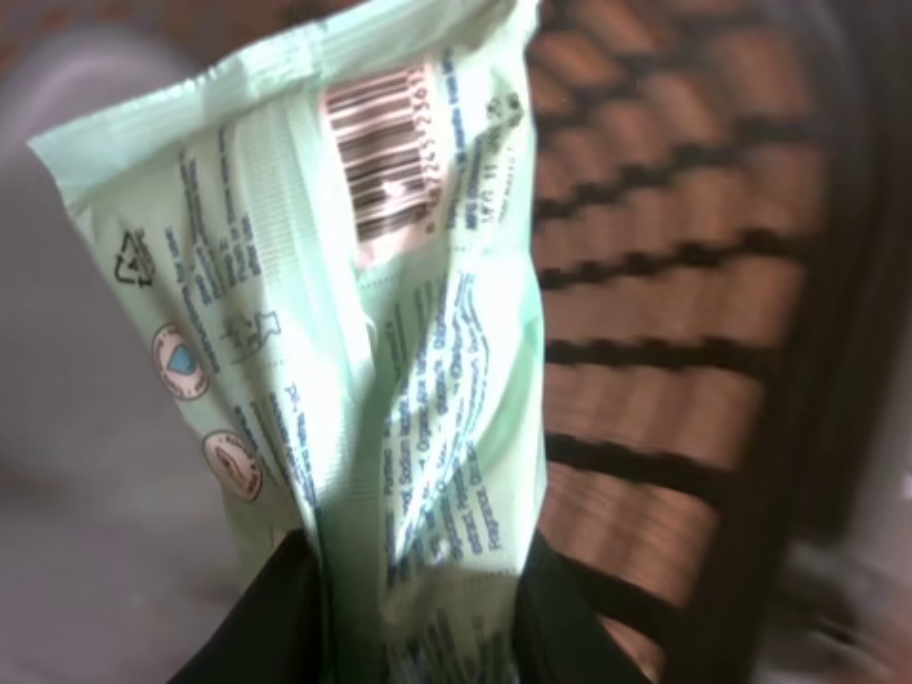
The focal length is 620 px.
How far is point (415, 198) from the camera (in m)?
0.08
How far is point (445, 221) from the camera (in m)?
0.08
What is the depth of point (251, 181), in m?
0.08
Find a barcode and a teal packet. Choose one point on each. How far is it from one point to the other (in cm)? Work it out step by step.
Barcode: at (379, 111), depth ~ 8.1 cm
Teal packet: at (299, 192), depth ~ 7.9 cm
Difference in the image plane ~ 1.5 cm
Depth difference = 8.1 - 7.9 = 0.2 cm
Straight-line distance = sqrt(difference in the image plane**2 + depth difference**2) = sqrt(1.5**2 + 0.2**2) = 1.5 cm
